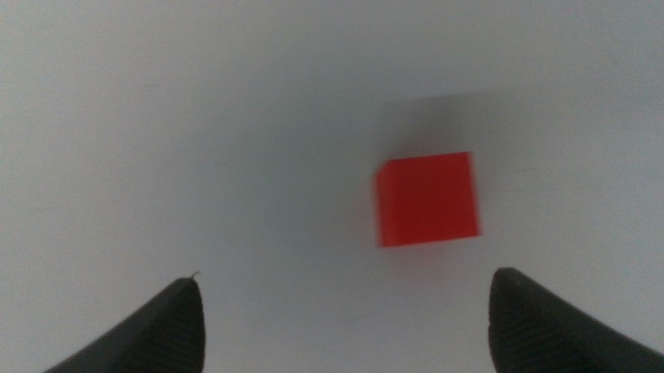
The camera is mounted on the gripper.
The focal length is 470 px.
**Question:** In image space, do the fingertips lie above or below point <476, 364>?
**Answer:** In the picture, the fingertips are above point <476, 364>.

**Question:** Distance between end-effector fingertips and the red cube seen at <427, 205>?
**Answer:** It's 0.150 m.

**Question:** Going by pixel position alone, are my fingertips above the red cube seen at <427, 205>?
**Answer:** No.

